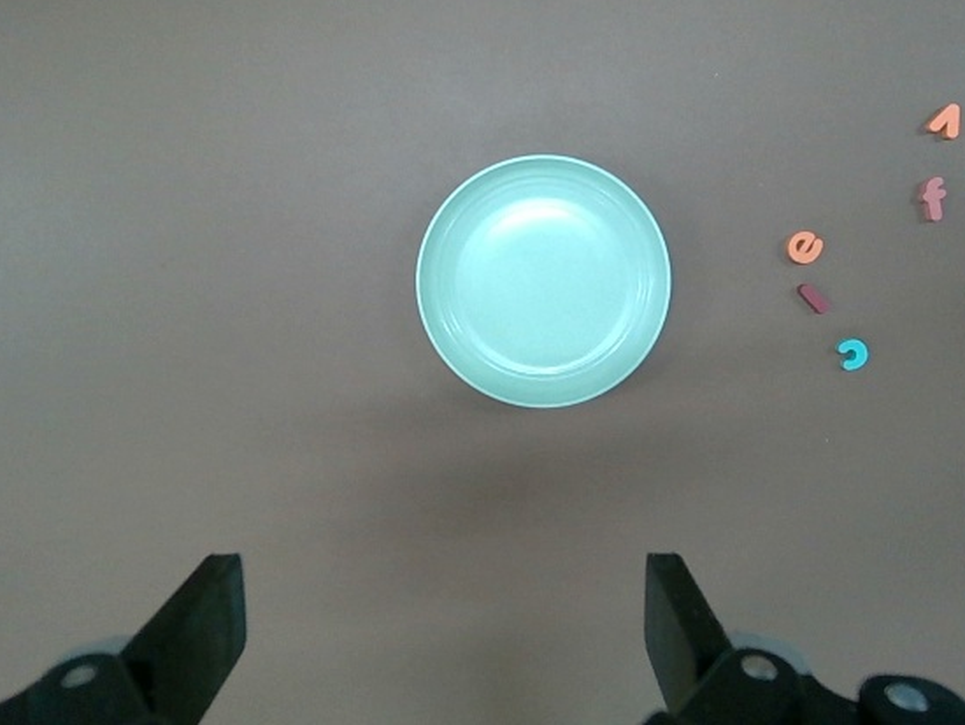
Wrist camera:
Please work out how wide the green plate at <543, 281> is.
7.8 inches

